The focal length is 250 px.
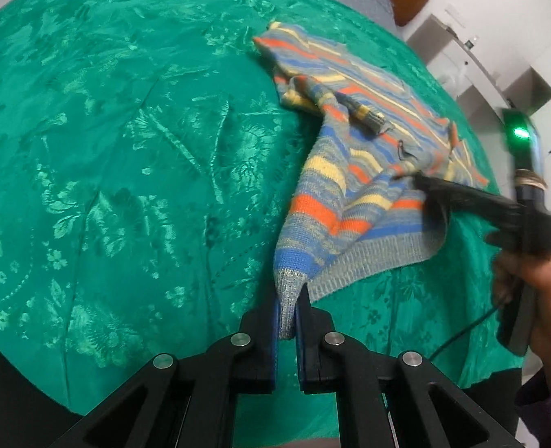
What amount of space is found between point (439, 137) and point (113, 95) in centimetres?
46.4

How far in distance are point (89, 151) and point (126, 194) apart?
42mm

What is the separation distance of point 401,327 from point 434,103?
0.553m

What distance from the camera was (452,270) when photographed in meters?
0.215

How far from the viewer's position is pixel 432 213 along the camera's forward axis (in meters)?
0.205

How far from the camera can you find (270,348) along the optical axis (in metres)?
0.075

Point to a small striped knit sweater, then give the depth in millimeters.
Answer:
[368,166], 203 millimeters

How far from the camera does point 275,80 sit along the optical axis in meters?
0.210

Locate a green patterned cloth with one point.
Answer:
[124, 157]

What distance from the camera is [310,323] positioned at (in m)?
0.087

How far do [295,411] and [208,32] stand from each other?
34.4 centimetres

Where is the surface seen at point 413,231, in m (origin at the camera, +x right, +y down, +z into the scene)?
(0.119, 0.007, 0.192)

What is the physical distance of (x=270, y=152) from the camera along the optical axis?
170 millimetres

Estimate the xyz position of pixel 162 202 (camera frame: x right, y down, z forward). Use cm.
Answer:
(-6.2, -1.2, 12.6)

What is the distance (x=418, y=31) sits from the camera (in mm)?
1285

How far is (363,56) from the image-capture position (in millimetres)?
372

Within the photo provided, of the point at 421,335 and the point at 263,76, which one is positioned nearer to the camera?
the point at 421,335

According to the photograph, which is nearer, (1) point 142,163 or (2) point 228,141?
(1) point 142,163

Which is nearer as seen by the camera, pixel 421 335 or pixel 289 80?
pixel 421 335
